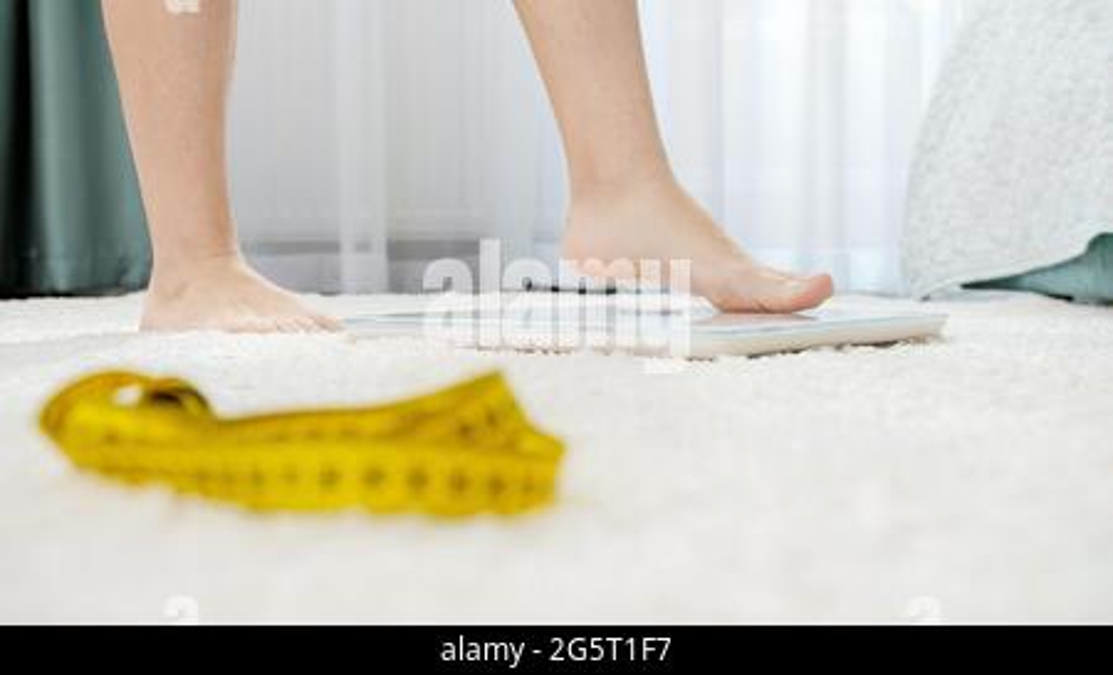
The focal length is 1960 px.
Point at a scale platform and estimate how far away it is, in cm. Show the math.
Location: (644, 325)
Endpoints: (347, 325), (941, 330)
Size in pixels = √((941 − 347)² + (330 − 325)²) = 594 px
Real size ≈ 34.8 cm
Depth = focal length × real size ÷ size in pixels = 1960 × 34.8 ÷ 594 = 114.8 cm
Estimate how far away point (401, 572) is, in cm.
71.9
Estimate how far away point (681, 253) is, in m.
1.24
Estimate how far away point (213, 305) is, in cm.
124.6
